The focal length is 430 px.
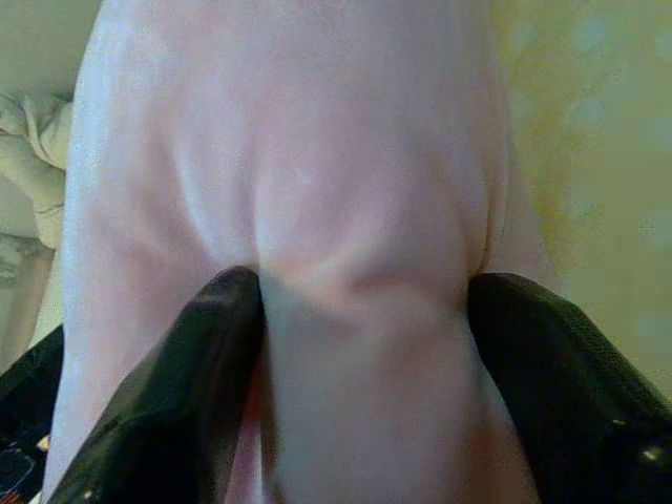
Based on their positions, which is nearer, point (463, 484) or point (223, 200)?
point (463, 484)

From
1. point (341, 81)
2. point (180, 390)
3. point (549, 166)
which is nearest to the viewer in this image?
point (180, 390)

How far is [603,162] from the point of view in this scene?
13.1 cm

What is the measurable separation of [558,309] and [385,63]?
0.059 m

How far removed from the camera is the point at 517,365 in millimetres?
79

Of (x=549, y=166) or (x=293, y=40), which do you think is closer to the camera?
(x=293, y=40)

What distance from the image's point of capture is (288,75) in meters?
0.090

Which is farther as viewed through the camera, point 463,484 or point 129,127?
point 129,127

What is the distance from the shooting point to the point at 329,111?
0.086 meters

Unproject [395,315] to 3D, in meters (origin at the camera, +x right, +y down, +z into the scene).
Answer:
(0.011, 0.013, 0.080)

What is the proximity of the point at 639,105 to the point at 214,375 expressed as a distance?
0.146 meters

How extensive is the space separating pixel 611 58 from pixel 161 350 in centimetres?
16.1

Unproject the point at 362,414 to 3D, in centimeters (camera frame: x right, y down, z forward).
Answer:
(0.5, 2.9, 7.5)

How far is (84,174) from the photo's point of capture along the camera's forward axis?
11.2cm

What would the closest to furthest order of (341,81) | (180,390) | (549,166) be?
(180,390)
(341,81)
(549,166)

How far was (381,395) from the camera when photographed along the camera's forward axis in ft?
0.248

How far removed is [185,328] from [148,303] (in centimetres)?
3.5

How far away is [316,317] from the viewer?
0.265 ft

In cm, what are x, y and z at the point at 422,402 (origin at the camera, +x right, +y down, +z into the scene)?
(1.6, 2.8, 7.7)

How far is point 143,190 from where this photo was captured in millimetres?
103

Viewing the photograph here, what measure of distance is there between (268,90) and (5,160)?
1.354 meters

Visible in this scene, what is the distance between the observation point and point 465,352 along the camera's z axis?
0.087 m
